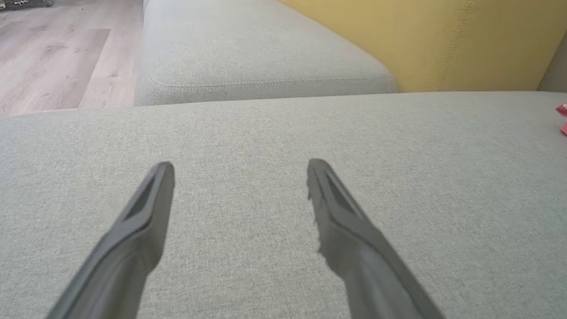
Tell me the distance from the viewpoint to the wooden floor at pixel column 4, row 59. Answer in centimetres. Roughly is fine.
approximately 149 cm

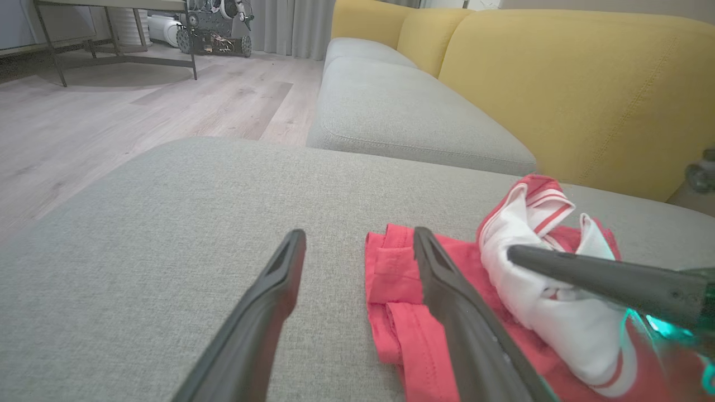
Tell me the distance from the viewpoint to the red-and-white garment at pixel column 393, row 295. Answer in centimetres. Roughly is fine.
approximately 18 cm

